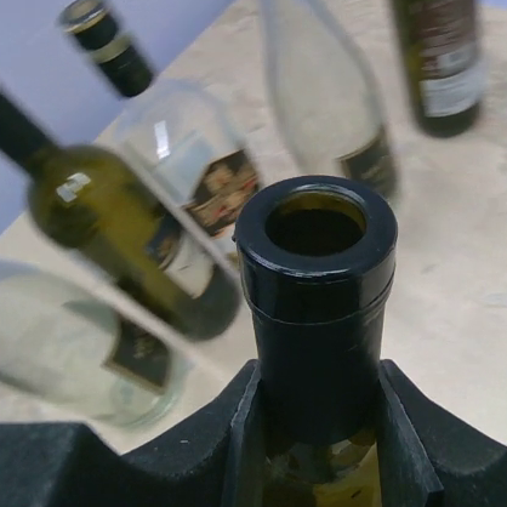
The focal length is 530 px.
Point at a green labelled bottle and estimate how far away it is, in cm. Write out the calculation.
Position in the image: (97, 212)
Edge pixels: (50, 238), (112, 152)
Apparent size = √((112 - 50)² + (238 - 152)²) = 106 px
True size ≈ 6.8 cm
Depth = focal length × true size / apparent size = 530 × 6.8 / 106 = 34.0 cm
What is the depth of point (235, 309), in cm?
48.0
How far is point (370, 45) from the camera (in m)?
0.63
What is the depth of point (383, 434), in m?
0.09
